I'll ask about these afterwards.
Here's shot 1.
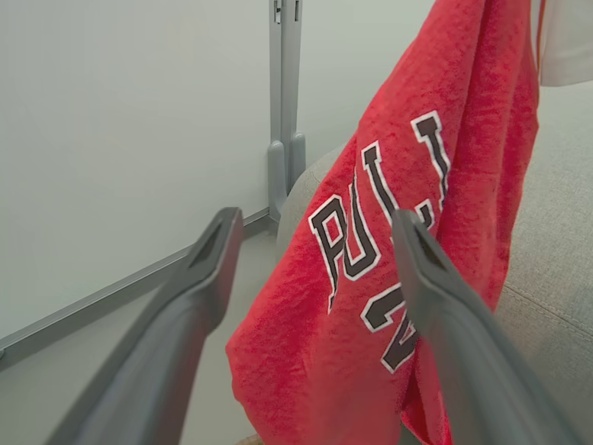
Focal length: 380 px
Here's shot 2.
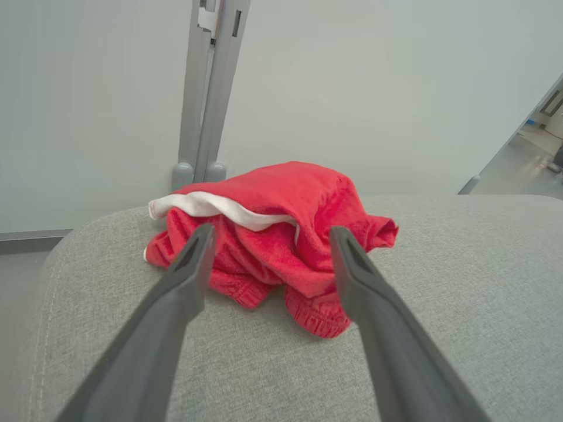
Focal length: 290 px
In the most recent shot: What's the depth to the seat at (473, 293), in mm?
294

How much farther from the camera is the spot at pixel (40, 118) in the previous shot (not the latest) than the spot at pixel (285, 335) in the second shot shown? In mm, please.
259

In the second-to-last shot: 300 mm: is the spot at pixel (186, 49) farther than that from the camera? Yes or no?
Yes.

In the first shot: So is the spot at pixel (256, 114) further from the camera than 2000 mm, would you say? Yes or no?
No.

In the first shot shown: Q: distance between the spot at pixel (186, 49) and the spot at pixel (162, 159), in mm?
177

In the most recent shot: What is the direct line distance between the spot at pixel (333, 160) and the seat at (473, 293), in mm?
454

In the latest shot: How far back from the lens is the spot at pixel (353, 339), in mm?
211

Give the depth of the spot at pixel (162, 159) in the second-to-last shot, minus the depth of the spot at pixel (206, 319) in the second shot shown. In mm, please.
414

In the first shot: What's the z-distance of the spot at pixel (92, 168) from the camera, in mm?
536

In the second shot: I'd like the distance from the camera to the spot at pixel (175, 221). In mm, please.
195

